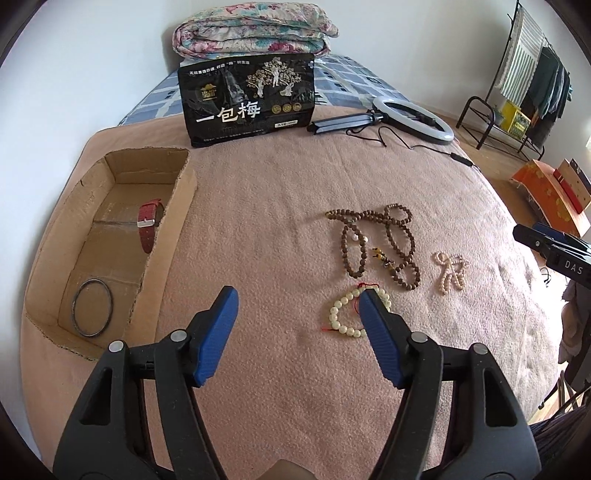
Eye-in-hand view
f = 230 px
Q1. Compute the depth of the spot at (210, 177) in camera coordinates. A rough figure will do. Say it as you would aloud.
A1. Three hundred twelve millimetres

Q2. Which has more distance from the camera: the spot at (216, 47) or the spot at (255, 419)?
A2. The spot at (216, 47)

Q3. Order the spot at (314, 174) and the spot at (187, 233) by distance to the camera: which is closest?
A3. The spot at (187, 233)

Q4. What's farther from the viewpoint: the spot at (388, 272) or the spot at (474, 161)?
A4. The spot at (474, 161)

